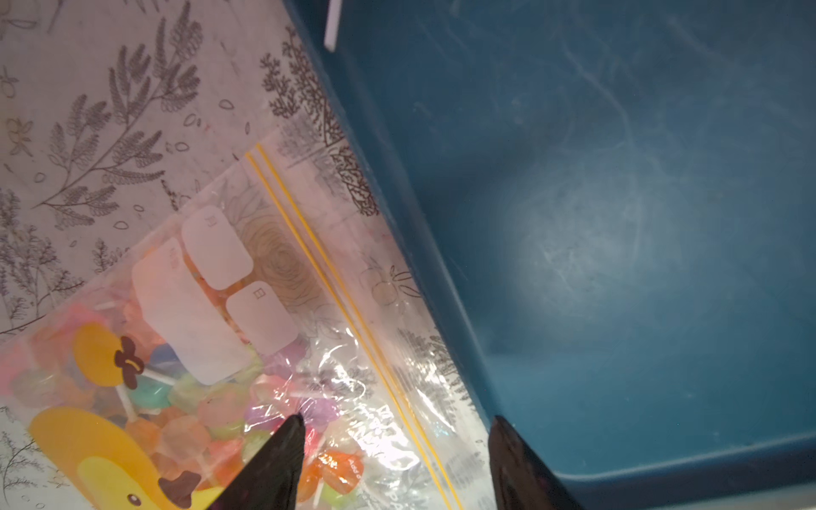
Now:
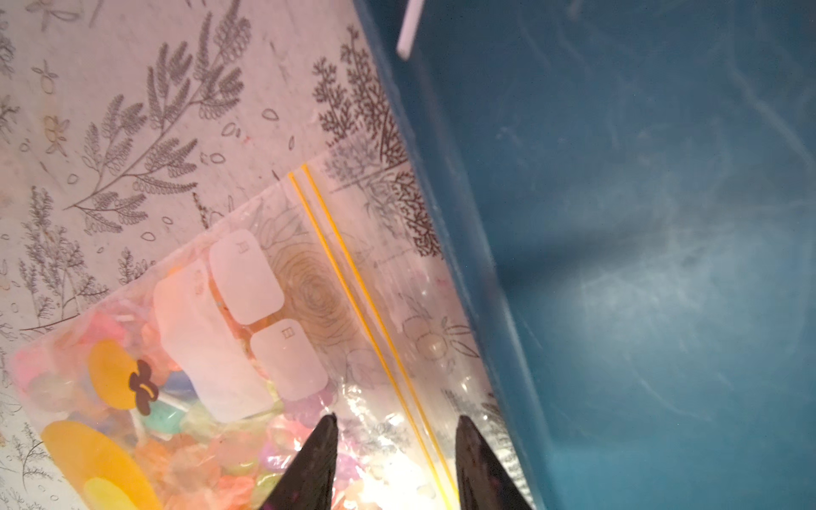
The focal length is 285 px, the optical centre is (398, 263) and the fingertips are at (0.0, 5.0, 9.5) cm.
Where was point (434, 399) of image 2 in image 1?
[391, 340]
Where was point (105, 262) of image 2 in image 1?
[78, 254]
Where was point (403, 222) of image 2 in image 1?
[349, 189]
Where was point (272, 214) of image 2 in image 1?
[236, 193]
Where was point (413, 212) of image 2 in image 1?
[356, 179]
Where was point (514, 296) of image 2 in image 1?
[442, 239]
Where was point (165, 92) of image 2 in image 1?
[128, 90]
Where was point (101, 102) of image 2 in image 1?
[64, 102]
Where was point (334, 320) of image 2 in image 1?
[300, 282]
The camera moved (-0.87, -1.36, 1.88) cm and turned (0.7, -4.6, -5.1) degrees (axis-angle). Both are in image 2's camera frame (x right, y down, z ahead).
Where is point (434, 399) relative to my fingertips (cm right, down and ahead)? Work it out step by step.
Match in image 1: (391, 340)
Lens distortion: small
Corrected for the turn = (391, 340) rotated by (-0.7, 4.6, 5.1) degrees = (407, 344)
Parallax in y = 344 − 399 = -55 px
Pixels from centre = 344 − 263 = 81 px
Depth = (focal length × move down − pixels from centre × move ahead) ÷ parallax = (285 × (-1.36) − 81 × 1.88) ÷ (-55) = (-387.6 − 152.28) ÷ (-55) = -539.88 ÷ (-55) = 9.8 cm
Right of the camera ≈ 1.2 cm
Down from the camera ≈ 4.4 cm
Offset = (right, down, depth) − fingertips = (1.2, 4.4, 9.8) − (0.0, 5.0, 9.5) = (1.2, -0.6, 0.3) cm
Between the fingers? maybe
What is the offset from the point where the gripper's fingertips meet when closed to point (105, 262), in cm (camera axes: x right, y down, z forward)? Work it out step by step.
Match in image 1: (78, 254)
Lens distortion: small
Corrected for the turn = (78, 254) rotated by (-0.7, 4.6, 5.1) degrees = (127, 233)
Parallax in y = 233 − 262 = -29 px
Pixels from centre = 233 − 263 = -30 px
Depth = (focal length × move down − pixels from centre × move ahead) ÷ parallax = (285 × (-1.36) − (-30) × 1.88) ÷ (-29) = (-387.6 − (-56.4)) ÷ (-29) = -331.2 ÷ (-29) = 11.4 cm
Right of the camera = (x − centre x) × depth ÷ focal length = (105 − 398) × 11.4 ÷ 285 = -11.7 cm
Down from the camera = (y − centre y) × depth ÷ focal length = (262 − 263) × 11.4 ÷ 285 = 0.0 cm
Offset = (right, down, depth) − fingertips = (-11.7, 0.0, 11.4) − (0.0, 5.0, 9.5) = (-11.7, -5.0, 1.9) cm
Between the fingers? no
